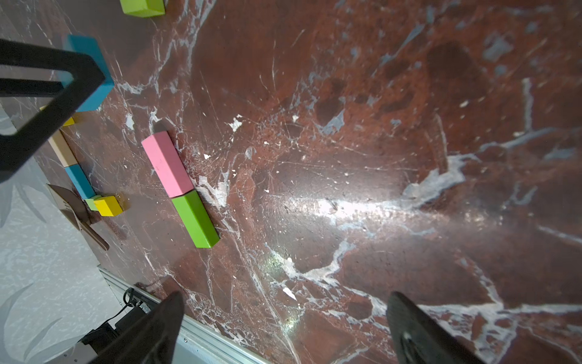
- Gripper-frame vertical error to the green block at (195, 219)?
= down 1.5 inches
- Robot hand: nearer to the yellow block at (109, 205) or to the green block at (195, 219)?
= green block
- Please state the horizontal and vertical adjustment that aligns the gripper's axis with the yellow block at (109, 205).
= left 11.5 inches / down 3.7 inches
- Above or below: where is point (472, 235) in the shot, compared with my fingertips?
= above
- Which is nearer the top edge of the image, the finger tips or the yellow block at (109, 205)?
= the yellow block at (109, 205)
